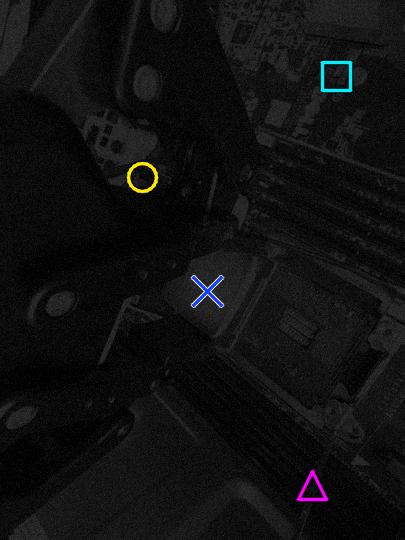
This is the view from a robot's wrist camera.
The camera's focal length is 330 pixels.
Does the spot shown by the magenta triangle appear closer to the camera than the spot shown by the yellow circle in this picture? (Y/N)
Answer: Y
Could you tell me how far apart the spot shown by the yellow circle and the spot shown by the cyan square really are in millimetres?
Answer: Between the spot shown by the yellow circle and the spot shown by the cyan square, the distance is 126 millimetres.
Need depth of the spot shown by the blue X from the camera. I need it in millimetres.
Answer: Along the camera's viewing axis, the spot shown by the blue X is 148 millimetres out.
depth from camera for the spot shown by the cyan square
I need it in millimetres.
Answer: Measured from the camera, the spot shown by the cyan square is 164 millimetres away.
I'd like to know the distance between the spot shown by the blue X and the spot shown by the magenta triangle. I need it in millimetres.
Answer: The real-world distance between the spot shown by the blue X and the spot shown by the magenta triangle is approximately 85 millimetres.
